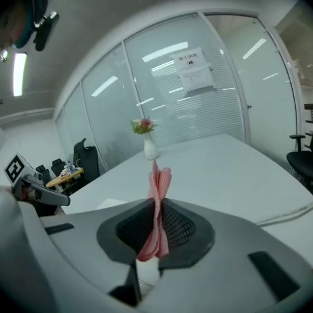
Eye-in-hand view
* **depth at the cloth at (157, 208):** 3.9in.
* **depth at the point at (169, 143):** 43.4in.
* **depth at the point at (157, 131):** 43.9in.
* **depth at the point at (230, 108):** 29.4in.
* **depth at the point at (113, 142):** 58.7in.
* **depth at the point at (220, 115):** 31.8in.
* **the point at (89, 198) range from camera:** 15.0in.
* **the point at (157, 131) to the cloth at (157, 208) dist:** 42.5in.
